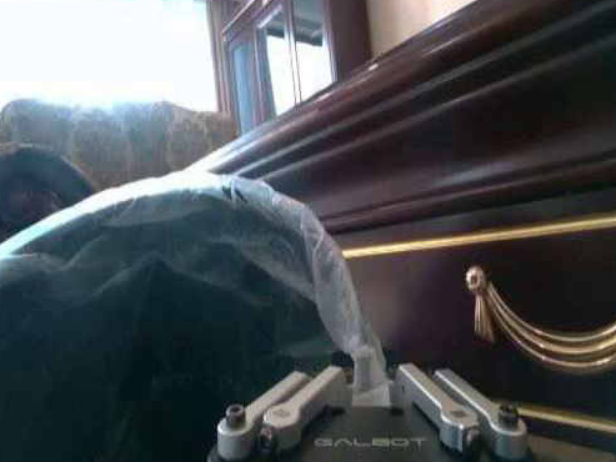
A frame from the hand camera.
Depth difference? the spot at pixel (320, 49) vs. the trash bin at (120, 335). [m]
approximately 2.741 m
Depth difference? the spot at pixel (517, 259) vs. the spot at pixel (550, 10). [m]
approximately 0.052 m
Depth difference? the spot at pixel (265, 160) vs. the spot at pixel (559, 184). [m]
approximately 0.193 m
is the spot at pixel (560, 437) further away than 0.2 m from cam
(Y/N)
Y
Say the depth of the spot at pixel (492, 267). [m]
approximately 0.282 m
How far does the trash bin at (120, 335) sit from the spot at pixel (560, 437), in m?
approximately 0.284 m
